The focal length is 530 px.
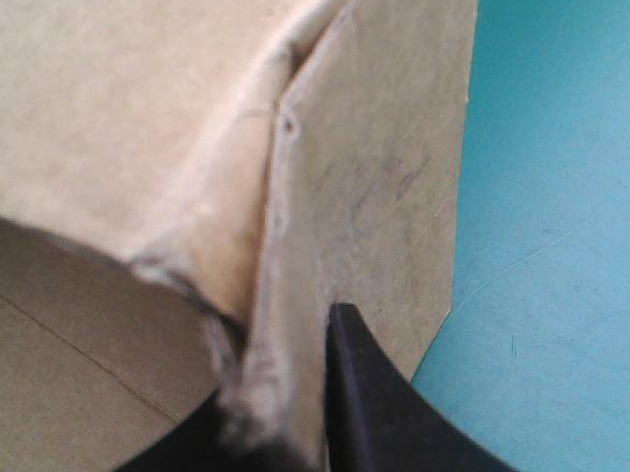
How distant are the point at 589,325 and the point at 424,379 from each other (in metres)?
0.068

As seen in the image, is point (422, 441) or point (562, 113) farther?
point (562, 113)

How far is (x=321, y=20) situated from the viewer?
0.091 metres

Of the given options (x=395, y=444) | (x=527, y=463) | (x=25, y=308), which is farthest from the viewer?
(x=25, y=308)

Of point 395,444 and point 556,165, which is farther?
point 556,165

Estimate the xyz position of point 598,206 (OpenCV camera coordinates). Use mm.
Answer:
(122, -13, 231)

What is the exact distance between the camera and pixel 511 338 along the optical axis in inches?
8.58

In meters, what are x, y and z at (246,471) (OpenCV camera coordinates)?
(-0.008, 0.027, 0.062)

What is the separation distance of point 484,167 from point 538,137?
2.9cm

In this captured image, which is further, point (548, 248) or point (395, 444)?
point (548, 248)

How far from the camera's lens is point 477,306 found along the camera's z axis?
0.226 m

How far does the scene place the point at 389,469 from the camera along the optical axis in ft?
0.210

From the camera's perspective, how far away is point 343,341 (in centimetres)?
10.1

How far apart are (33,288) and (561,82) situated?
0.287m

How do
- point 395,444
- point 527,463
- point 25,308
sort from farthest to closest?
point 25,308, point 527,463, point 395,444

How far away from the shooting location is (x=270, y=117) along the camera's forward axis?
0.281 ft

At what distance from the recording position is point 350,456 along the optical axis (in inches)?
2.88

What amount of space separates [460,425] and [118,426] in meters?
0.149

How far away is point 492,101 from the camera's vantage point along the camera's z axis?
0.264m

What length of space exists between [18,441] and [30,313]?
2.38 inches

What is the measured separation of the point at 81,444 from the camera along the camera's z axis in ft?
0.806

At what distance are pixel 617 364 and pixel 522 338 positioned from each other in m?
0.034

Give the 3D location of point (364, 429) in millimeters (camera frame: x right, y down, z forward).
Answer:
(7, 26, 74)
